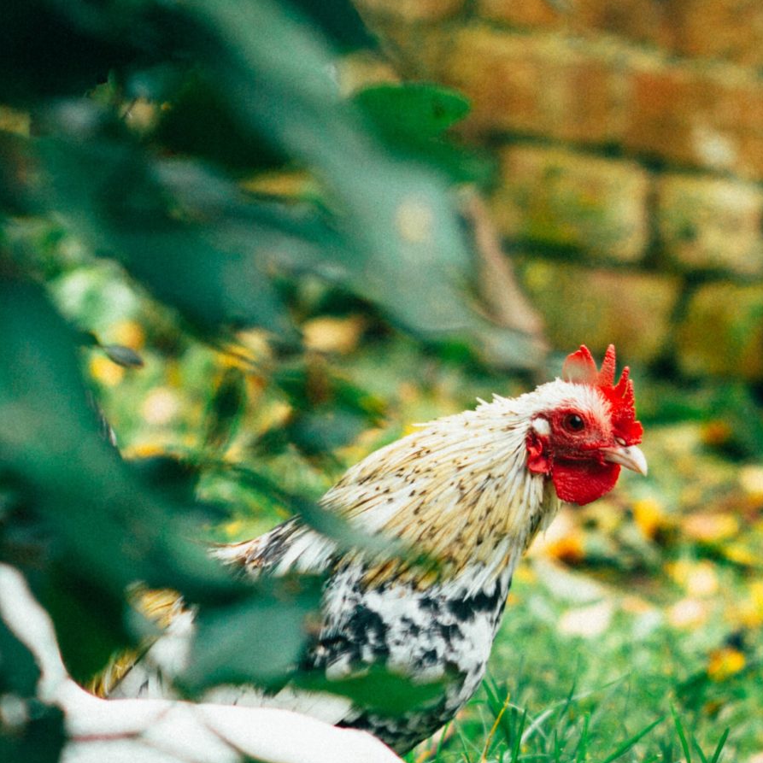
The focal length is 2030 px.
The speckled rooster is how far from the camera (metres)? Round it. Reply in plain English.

It's 1.11 metres away.

